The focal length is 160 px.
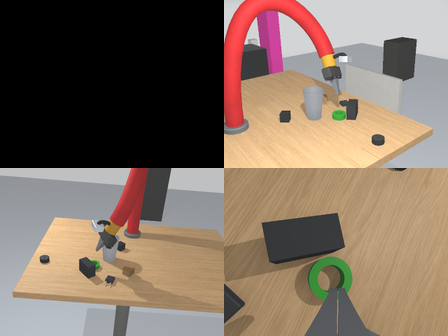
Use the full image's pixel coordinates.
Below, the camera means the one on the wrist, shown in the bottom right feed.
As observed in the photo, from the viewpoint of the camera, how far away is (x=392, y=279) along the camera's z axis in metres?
0.229

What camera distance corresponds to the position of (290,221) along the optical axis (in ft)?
0.483

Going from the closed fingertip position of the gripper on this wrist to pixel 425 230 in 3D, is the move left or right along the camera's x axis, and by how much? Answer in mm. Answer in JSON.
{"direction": "right", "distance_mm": 141}

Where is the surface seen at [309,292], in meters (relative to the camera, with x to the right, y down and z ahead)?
(-0.033, 0.050, 0.198)

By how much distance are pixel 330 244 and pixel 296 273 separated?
69 mm

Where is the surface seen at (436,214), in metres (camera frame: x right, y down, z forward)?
(0.166, -0.062, 0.262)

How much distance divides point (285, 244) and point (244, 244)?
73 millimetres

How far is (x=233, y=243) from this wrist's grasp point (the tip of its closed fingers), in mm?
139

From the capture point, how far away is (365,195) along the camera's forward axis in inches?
9.14

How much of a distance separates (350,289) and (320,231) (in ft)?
0.317

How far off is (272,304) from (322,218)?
115 mm

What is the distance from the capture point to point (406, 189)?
25.2 cm

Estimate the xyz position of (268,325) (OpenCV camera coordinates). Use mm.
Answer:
(-76, 83, 183)

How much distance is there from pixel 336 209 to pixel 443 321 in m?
0.234

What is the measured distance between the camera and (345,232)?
0.716ft

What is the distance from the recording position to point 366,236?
226 mm

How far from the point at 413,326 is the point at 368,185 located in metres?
0.215

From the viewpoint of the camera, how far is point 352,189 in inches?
8.98

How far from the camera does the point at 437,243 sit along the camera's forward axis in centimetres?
25.6

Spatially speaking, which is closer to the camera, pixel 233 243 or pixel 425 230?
pixel 233 243

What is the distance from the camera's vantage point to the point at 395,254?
234 millimetres
